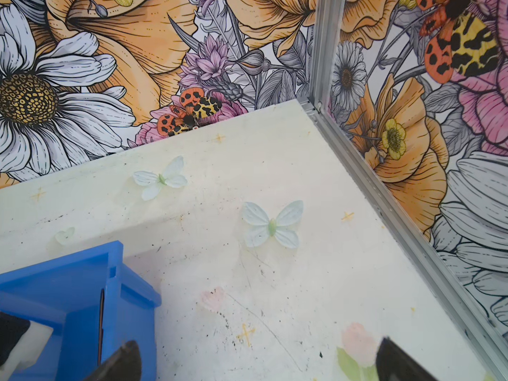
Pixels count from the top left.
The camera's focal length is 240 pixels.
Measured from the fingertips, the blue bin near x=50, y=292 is 325 mm away.
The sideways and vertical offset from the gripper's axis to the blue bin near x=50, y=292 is 253 mm left and 123 mm down.
